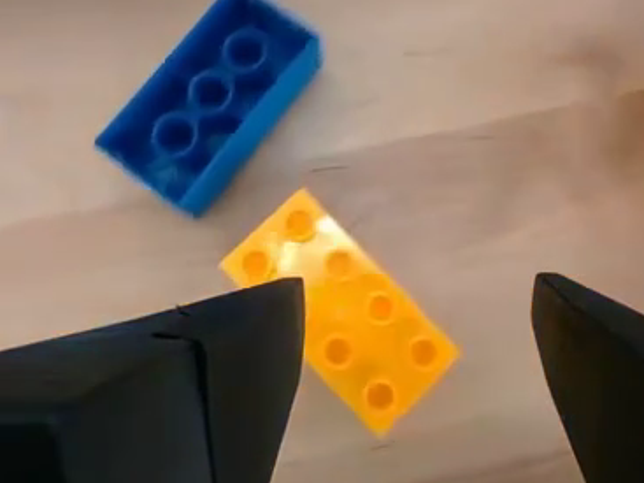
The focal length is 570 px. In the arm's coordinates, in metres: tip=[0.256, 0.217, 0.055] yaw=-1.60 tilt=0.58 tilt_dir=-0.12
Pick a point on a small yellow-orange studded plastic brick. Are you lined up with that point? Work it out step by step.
Small yellow-orange studded plastic brick: pixel (343, 311)
Spot straight below the gripper: (396, 310)
Gap right in the picture ~ -0.014 m
Gap up in the picture ~ 0.000 m
Picture right, in the arm's axes = (cos(yaw), sin(yaw)) = (cos(-1.60), sin(-1.60)) = (-0.029, -1.000)
Picture up, in the arm's axes = (-sin(yaw), cos(yaw)) = (1.000, -0.029)
Move = gap right * picture right + gap up * picture up = -0.014 * (-0.029, -1.000) + 0.000 * (1.000, -0.029) = (0.000, 0.014) m
Goal = tip + move = (0.256, 0.217) + (0.000, 0.014) = (0.256, 0.231) m
Distance to move = sqrt(0.000**2 + 0.014**2) = 0.014 m
Lined up (within 0.02 m)? 0.014 < 0.02, so yes
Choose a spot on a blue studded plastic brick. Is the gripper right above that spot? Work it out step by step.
Blue studded plastic brick: pixel (209, 95)
Spot straight below the gripper: (396, 310)
Gap right in the picture ~ -0.055 m
Gap up in the picture ~ 0.063 m
Picture right, in the arm's axes = (cos(yaw), sin(yaw)) = (cos(-1.60), sin(-1.60)) = (-0.029, -1.000)
Picture up, in the arm's axes = (-sin(yaw), cos(yaw)) = (1.000, -0.029)
Move = gap right * picture right + gap up * picture up = -0.055 * (-0.029, -1.000) + 0.063 * (1.000, -0.029) = (0.065, 0.053) m
Goal = tip + move = (0.256, 0.217) + (0.065, 0.053) = (0.321, 0.270) m
Distance to move = sqrt(0.065**2 + 0.053**2) = 0.084 m
Lined up (within 0.02 m)? 0.084 >= 0.02, so no
